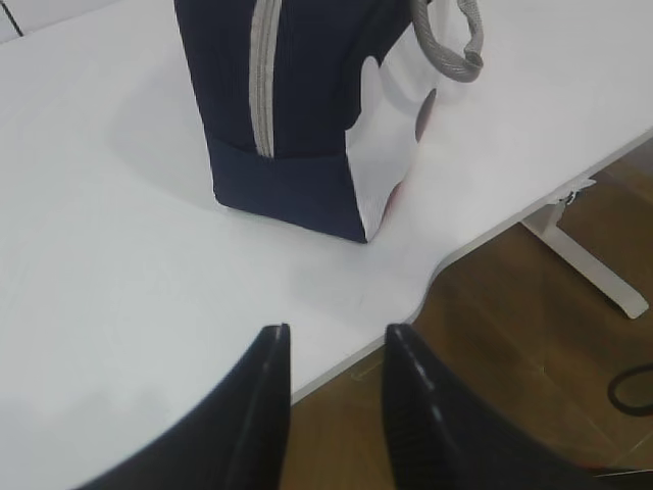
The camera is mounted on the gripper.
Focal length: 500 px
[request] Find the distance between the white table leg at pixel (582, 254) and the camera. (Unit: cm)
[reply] 124cm.
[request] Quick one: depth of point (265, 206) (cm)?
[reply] 42cm.
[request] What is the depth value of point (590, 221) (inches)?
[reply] 52in.
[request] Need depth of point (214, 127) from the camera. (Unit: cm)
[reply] 36cm.
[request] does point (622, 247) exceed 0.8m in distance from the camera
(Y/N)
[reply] Y.
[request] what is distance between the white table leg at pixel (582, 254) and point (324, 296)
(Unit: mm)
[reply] 1053mm.
